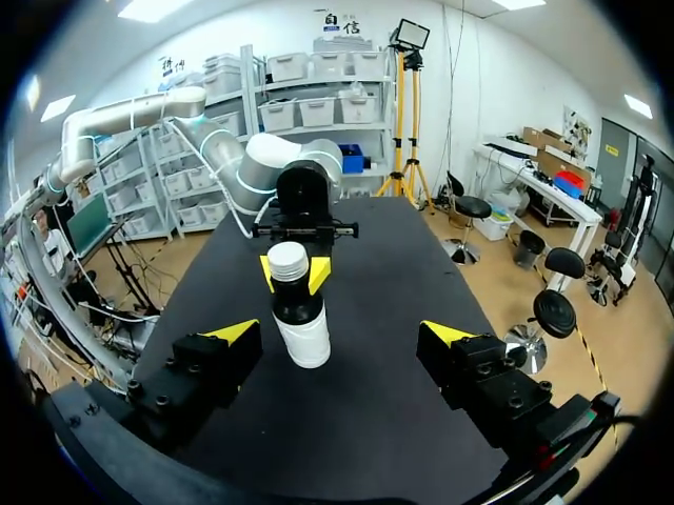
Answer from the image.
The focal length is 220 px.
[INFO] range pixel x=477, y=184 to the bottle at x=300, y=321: 280 centimetres.
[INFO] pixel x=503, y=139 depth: 151 centimetres.
